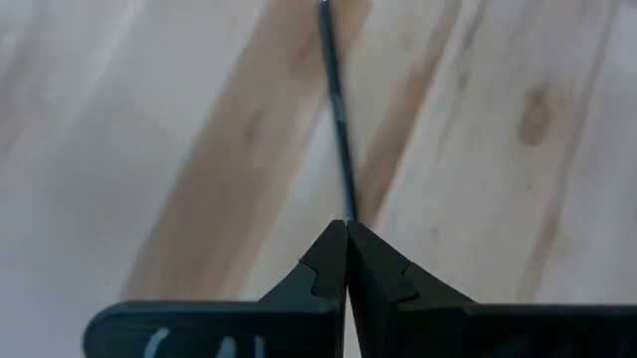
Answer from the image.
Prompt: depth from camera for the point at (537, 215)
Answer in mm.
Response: about 173mm

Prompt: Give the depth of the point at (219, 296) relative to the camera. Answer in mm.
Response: about 134mm

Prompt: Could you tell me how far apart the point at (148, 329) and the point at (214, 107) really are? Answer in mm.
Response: about 116mm

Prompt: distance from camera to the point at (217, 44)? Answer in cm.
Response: about 13.9cm

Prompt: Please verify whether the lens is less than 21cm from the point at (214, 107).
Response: yes

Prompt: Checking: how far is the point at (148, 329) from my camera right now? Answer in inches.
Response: about 1.4in

